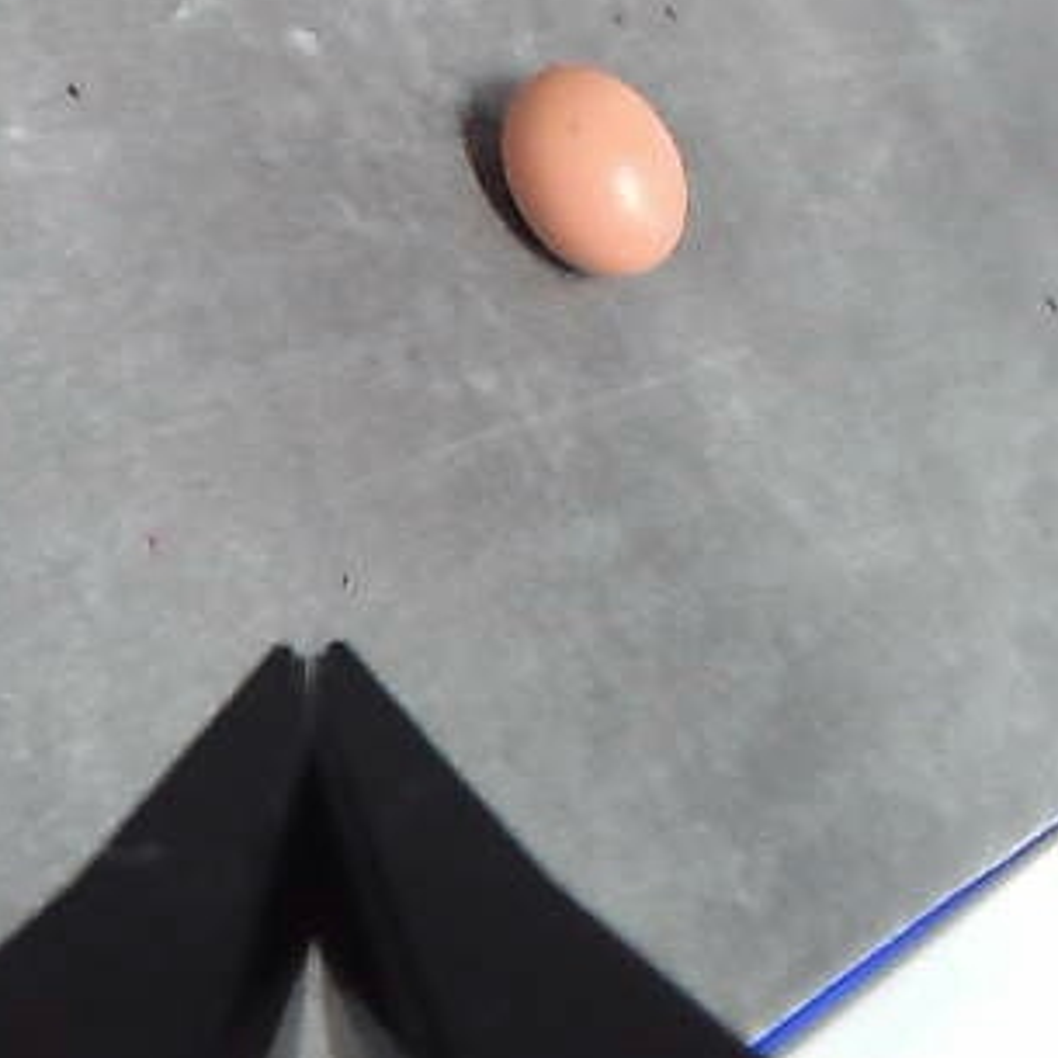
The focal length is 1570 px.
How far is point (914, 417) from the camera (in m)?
0.472
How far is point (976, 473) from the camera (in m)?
0.474
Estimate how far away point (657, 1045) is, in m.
0.068
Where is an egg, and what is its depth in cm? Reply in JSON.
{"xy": [598, 168], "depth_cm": 41.0}
